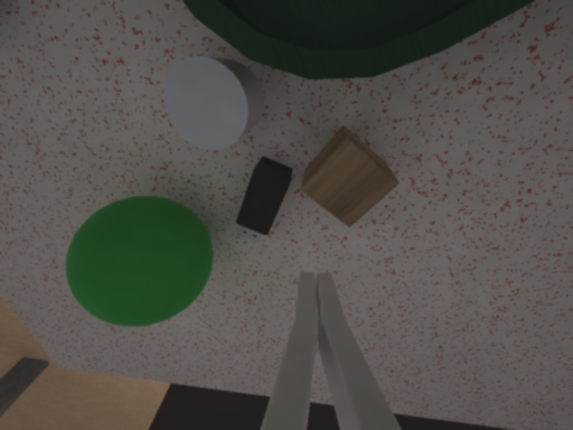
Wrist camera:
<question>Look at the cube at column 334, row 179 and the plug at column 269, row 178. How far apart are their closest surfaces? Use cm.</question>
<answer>0.6 cm.</answer>
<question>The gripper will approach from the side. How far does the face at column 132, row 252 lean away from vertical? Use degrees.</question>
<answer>40°.</answer>
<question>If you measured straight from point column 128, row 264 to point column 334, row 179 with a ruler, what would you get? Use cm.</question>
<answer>9.1 cm.</answer>
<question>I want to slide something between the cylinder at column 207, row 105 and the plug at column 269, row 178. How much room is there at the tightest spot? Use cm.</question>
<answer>1.4 cm.</answer>
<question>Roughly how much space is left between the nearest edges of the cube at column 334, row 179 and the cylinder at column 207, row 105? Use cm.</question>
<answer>3.3 cm.</answer>
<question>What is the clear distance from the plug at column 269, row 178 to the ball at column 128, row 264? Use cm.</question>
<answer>1.5 cm.</answer>
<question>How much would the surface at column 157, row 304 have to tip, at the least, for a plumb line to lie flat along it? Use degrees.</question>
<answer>53°.</answer>
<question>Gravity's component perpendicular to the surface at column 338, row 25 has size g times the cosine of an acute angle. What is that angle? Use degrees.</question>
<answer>0°.</answer>
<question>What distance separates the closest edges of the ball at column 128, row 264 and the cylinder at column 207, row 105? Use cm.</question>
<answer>3.6 cm.</answer>
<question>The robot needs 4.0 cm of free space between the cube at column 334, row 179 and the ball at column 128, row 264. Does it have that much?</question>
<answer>Yes.</answer>
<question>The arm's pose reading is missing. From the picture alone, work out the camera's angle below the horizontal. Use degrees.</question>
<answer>60°.</answer>
